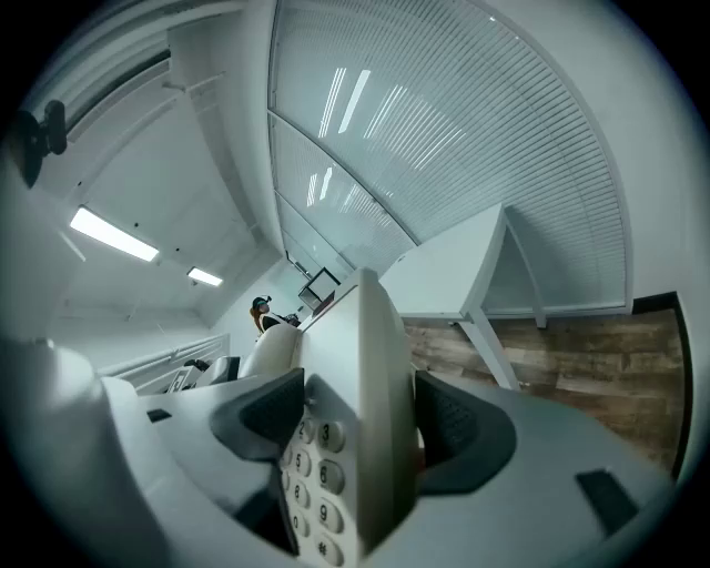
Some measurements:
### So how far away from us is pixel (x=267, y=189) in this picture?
The depth is 2010 mm.

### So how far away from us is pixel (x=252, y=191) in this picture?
The depth is 2550 mm.

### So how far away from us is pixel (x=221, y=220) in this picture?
The depth is 2841 mm.

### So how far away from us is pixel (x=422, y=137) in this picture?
The depth is 586 mm.

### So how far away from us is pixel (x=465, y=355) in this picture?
The depth is 992 mm.

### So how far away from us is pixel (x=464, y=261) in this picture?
The depth is 489 mm.

